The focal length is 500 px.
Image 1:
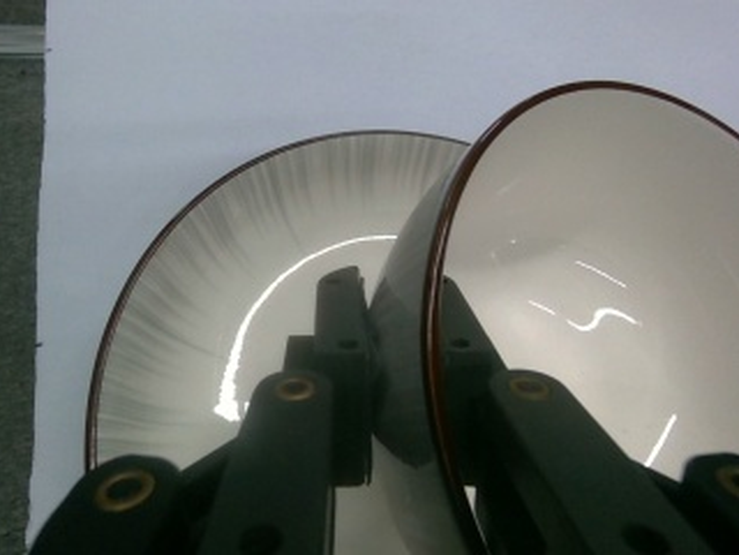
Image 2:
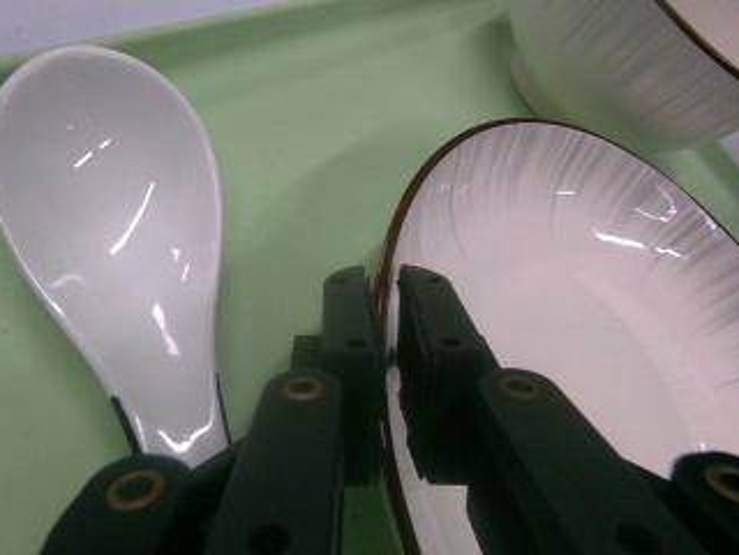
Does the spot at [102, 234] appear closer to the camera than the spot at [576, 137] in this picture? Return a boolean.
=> True
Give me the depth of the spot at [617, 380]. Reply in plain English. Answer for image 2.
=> Maybe 16.7cm.
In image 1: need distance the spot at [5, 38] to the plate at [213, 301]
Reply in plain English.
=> Around 127.3cm.
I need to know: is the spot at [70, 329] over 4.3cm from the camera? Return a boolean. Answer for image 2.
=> True
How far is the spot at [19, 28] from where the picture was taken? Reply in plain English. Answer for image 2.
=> 11.9cm.
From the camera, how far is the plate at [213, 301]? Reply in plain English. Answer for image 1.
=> I'd say 14.6cm.
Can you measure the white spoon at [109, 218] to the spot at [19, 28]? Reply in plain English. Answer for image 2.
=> Just about 6.6cm.
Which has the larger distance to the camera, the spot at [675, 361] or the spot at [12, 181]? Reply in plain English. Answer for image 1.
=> That's the spot at [12, 181].
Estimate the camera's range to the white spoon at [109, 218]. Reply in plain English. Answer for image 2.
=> About 9.6cm.
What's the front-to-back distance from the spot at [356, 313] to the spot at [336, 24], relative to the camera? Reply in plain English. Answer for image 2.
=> 9.2cm, approximately.
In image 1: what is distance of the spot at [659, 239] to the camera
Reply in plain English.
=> The spot at [659, 239] sits about 12.6cm away.
